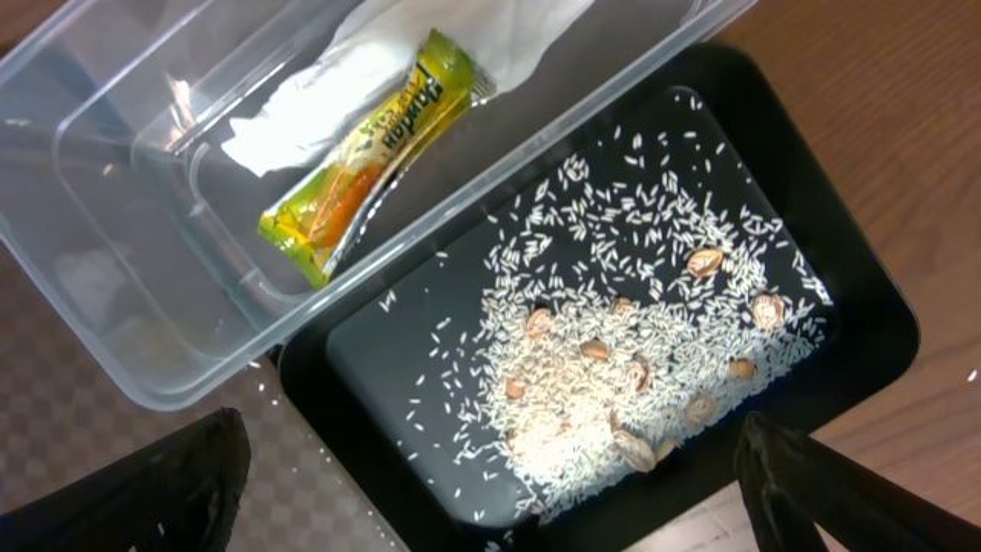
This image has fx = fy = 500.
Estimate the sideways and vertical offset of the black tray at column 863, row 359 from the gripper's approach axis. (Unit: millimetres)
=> 198 millimetres to the right, 78 millimetres down.
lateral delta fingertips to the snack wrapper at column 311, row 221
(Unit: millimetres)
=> 89 millimetres to the left.
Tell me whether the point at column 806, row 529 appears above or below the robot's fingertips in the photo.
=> Below.
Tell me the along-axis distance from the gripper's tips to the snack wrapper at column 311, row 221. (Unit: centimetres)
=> 16.6 centimetres.
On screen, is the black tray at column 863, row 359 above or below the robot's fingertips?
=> Above.
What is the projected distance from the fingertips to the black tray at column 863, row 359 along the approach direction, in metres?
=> 0.147 metres.
